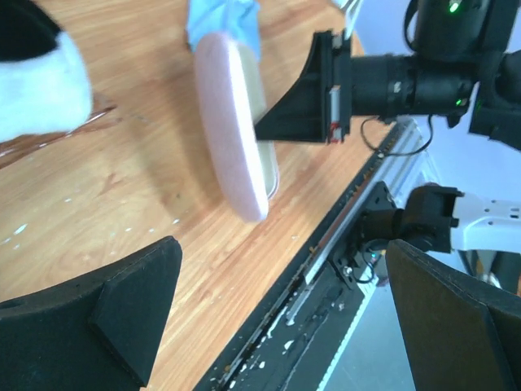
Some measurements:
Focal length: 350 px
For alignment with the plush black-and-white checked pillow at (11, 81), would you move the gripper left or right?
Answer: From what I can see, left.
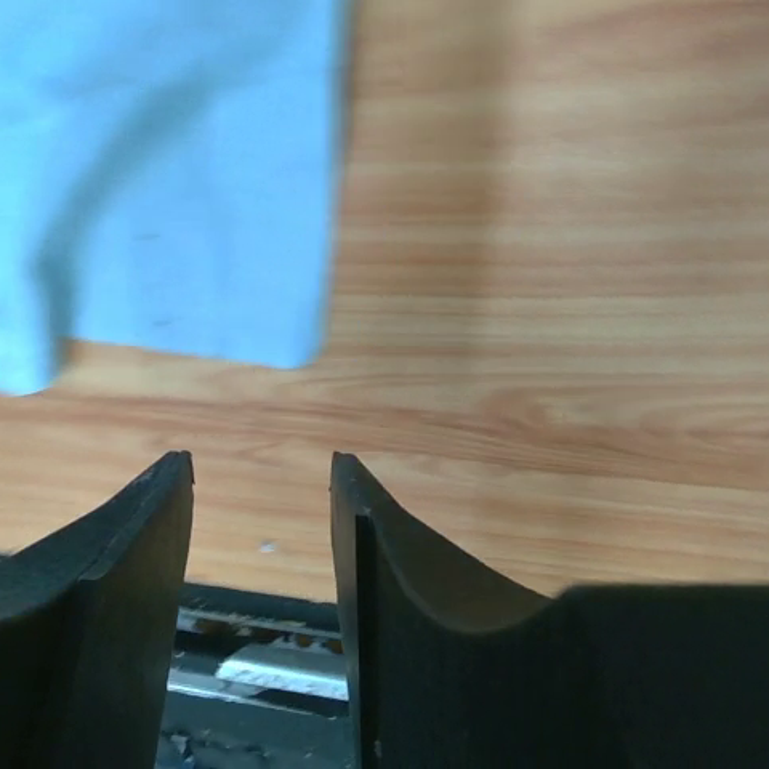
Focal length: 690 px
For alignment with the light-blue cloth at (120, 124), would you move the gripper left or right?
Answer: From what I can see, left.
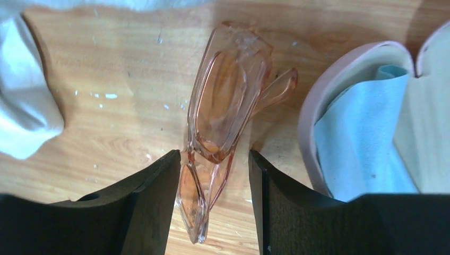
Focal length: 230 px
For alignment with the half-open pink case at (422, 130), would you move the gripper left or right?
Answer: From what I can see, right.
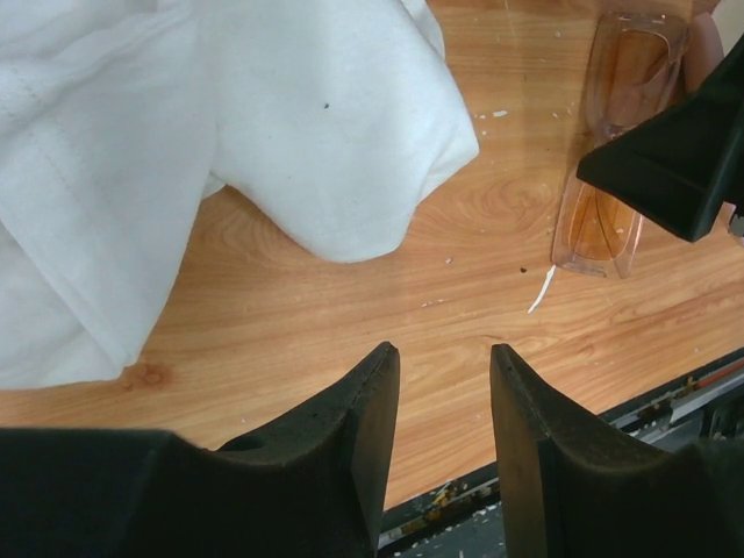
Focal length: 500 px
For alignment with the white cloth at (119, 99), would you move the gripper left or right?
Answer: From what I can see, left.
